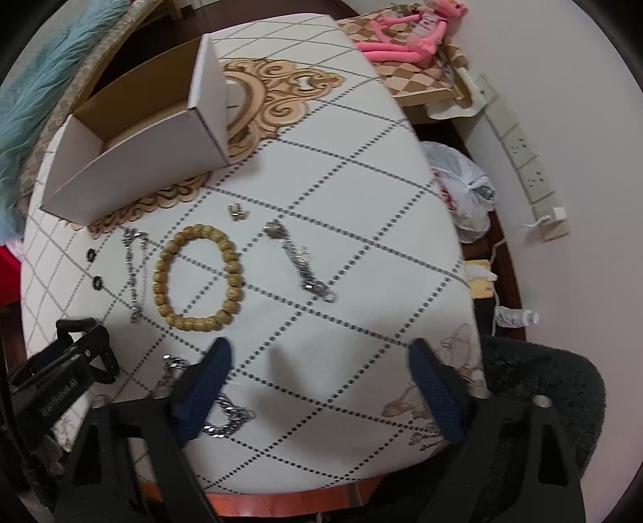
1. i need the depth for pixel (286, 97)
I need it in inches.
7.3
2. Need depth of the box seen at (136, 160) from the camera. I need it in inches.
5.0
3. Depth of the white table seen at (361, 193) from the viewer in inches?
6.8
4. Estimate the depth separation of the plastic bag seen at (461, 188) relative to pixel (375, 460). I need it in inches.
12.2
5. what depth is the small clasp seen at (237, 211) at
I need it in inches.
6.7
6. What's the z-distance of pixel (424, 101) from the camera in inches?
17.7
7. hey which is further back, pixel (496, 183) or pixel (128, 242)
pixel (496, 183)
8. What is the true 3D distance from the small clasp seen at (237, 211) to the plastic bag seen at (461, 188) in inches?
19.1
